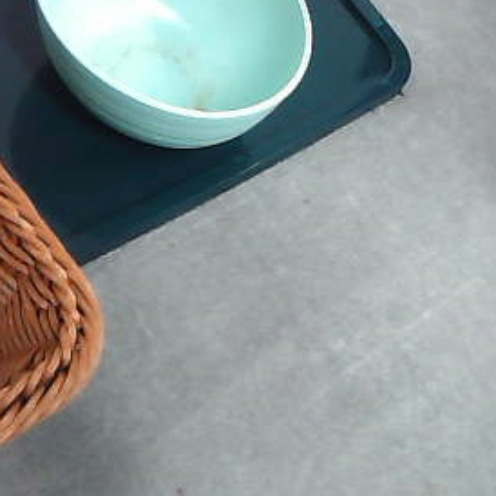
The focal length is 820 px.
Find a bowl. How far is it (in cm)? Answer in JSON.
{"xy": [176, 22], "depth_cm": 41.3}
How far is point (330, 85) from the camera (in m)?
0.443
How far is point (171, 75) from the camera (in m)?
0.404
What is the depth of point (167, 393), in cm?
34.6
